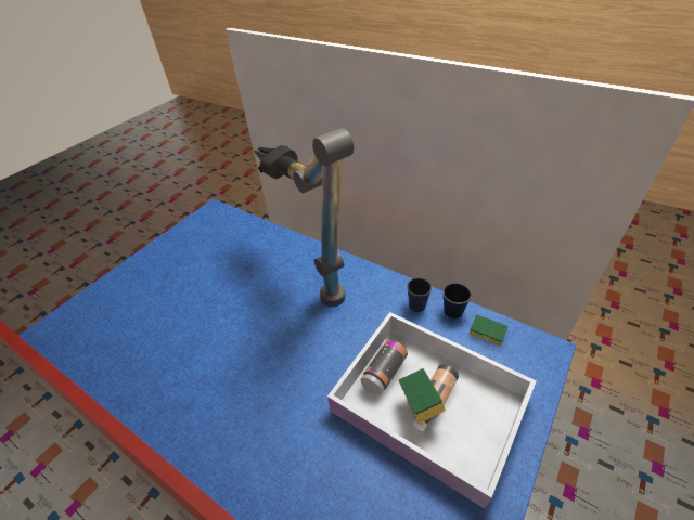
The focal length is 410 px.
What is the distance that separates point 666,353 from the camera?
2.154 m

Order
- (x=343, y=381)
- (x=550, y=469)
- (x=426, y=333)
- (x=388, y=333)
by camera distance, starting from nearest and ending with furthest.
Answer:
(x=343, y=381) < (x=426, y=333) < (x=388, y=333) < (x=550, y=469)

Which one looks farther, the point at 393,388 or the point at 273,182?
the point at 273,182

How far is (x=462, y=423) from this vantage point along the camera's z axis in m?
0.991

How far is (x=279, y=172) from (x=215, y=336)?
1.700ft

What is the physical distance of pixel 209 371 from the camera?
3.726ft

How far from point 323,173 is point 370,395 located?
0.569 m

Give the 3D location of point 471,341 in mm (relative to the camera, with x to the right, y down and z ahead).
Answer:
(350, 231, 1159)

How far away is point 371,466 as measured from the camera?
3.064 feet

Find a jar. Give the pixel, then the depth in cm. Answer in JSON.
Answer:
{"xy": [384, 366], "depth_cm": 103.8}

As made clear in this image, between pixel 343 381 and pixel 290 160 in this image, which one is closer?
pixel 343 381

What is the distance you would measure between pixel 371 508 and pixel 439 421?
252mm

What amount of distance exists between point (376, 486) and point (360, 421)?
0.138 metres

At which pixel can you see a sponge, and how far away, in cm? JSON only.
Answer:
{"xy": [422, 395], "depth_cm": 94.4}

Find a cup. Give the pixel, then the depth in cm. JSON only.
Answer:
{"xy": [419, 288], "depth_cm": 124.9}

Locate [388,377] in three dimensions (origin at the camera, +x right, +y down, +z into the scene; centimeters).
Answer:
(10.5, 29.6, 103.3)

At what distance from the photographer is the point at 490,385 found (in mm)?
1058

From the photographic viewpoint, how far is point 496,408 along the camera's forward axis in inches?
39.85

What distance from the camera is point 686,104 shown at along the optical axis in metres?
0.916

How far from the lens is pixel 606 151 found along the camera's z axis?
1.063 m
